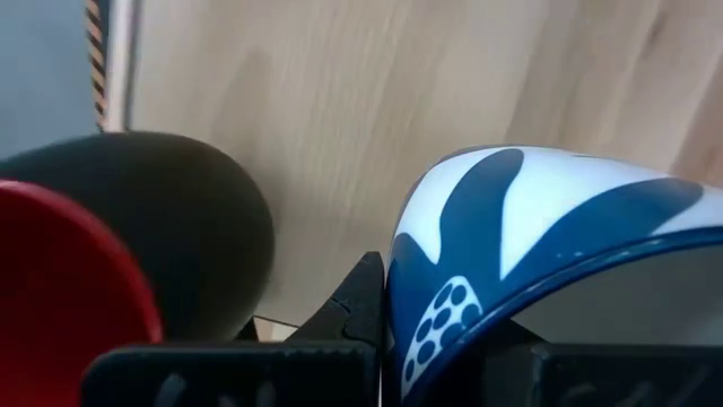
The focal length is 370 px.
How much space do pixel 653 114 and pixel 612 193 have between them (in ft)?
0.69

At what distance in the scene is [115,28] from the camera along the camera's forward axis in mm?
189

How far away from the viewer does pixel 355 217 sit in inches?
7.82

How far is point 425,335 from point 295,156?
14.4 centimetres

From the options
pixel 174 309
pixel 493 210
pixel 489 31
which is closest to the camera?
pixel 493 210

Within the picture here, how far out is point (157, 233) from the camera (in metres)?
0.10

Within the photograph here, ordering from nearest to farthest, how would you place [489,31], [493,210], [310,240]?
[493,210]
[489,31]
[310,240]

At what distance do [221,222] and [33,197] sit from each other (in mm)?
49

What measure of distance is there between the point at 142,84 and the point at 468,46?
0.546ft

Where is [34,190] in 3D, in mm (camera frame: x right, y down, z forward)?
(-80, -4, 88)

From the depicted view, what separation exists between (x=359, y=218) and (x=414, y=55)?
3.42 inches

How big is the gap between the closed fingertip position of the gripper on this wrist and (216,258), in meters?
0.06

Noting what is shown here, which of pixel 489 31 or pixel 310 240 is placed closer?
pixel 489 31

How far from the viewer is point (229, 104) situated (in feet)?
0.62

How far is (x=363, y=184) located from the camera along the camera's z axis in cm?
19.4

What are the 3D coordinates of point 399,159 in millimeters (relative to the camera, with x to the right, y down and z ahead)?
(18, -24, 190)

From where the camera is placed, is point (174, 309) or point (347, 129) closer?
point (174, 309)

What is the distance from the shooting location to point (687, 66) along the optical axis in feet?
0.69

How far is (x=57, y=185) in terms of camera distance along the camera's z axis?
0.297ft

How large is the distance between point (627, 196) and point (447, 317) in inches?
1.48

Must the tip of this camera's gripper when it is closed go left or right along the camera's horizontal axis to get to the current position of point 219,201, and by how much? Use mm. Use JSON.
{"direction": "left", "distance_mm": 61}

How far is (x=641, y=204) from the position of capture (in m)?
0.06

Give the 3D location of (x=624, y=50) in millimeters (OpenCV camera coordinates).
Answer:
(152, -92, 212)

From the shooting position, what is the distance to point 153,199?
0.10 metres

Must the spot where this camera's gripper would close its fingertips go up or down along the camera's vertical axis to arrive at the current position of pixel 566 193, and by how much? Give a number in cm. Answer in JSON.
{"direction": "up", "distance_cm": 2.1}

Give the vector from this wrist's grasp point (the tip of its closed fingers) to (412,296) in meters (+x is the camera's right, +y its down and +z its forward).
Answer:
(0.000, -0.001, -0.035)

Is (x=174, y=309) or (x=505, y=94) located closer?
(x=174, y=309)
